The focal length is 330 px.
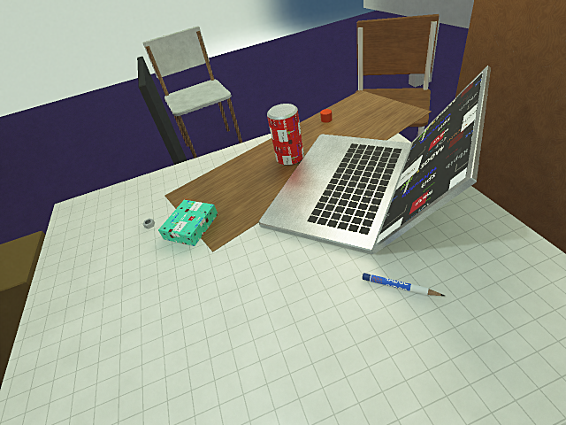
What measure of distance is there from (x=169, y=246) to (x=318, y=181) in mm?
320

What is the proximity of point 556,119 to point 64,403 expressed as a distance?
42.94 inches

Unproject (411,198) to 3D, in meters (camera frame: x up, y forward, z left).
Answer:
(0.021, 0.503, -0.196)

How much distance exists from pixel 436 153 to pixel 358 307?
27.2cm

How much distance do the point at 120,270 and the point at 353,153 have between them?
0.524 meters

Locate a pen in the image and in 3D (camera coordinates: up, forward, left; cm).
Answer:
(400, 284), at (-10.4, 47.8, -16.9)

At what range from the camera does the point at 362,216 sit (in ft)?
1.918

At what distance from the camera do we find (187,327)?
1.626 feet

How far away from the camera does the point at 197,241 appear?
622mm

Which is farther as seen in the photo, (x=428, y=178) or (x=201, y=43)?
(x=201, y=43)

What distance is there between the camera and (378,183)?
2.111 feet

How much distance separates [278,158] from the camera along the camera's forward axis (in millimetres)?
754

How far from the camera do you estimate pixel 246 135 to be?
2.866m

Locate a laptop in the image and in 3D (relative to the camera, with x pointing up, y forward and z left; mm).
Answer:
(382, 179), at (65, 651, -196)

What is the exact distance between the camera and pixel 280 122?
2.236 ft

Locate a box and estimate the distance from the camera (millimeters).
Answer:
[188, 222], 626 millimeters

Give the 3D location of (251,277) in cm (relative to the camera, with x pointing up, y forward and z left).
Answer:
(-10.7, 54.4, 5.2)

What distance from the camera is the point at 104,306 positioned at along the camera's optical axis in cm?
54.9

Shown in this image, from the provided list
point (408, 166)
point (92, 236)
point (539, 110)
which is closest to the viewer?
point (408, 166)

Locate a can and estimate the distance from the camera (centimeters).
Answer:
(286, 134), 69.9 centimeters

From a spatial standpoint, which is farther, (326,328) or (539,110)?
(539,110)
